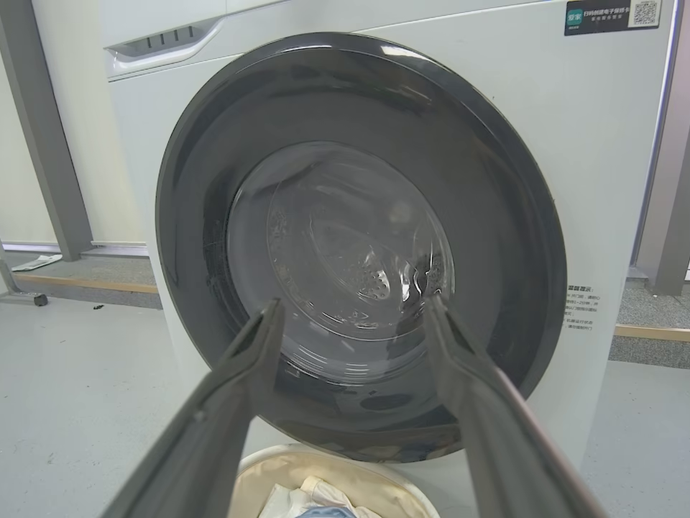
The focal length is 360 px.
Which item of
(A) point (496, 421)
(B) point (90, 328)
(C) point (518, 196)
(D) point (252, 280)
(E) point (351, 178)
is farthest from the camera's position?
(B) point (90, 328)

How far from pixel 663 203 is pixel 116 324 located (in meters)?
1.927

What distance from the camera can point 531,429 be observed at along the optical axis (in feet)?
0.200

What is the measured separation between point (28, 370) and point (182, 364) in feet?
2.971

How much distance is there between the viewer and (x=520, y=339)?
32.0cm

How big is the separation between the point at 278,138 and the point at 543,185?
264mm

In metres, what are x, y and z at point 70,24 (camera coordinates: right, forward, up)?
(-1.209, 1.518, 1.035)

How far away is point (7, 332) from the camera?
1356 mm

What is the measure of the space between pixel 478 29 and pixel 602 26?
0.319ft

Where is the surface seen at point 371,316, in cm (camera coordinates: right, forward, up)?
(3.4, 46.4, -7.6)

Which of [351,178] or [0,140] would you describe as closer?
[351,178]

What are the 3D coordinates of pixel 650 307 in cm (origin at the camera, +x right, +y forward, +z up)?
(88.0, 97.7, -14.0)

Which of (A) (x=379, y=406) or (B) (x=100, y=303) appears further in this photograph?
(B) (x=100, y=303)

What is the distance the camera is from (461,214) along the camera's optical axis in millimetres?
328

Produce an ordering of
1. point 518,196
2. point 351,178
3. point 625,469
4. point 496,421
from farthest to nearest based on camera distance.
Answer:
point 625,469
point 351,178
point 518,196
point 496,421

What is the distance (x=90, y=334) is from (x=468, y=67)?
59.29 inches

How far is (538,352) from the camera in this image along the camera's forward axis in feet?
1.022

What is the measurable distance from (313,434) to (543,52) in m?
0.490

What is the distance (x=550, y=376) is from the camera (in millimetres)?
369

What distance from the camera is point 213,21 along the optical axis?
39.0cm

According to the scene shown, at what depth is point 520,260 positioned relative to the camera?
11.96 inches

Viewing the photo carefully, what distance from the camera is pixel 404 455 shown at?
413 millimetres

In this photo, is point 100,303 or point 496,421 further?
point 100,303
